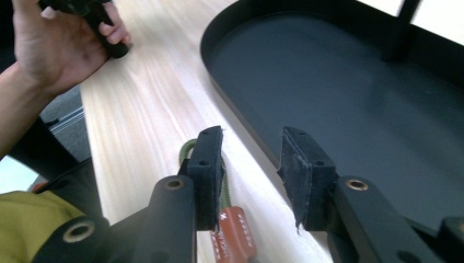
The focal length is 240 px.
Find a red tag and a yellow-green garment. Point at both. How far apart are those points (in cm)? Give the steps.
Red tag: at (232, 240), depth ≈ 14.8 cm
Yellow-green garment: at (34, 214), depth ≈ 24.4 cm
Difference across the image ≈ 20.5 cm
Depth difference = 24.4 − 14.8 = 9.6 cm
Straight-line distance = √(difference across the image² + depth difference²) = √(20.5² + 9.6²) = 22.6 cm
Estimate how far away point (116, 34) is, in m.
0.278
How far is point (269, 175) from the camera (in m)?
0.177
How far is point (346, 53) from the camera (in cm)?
22.7
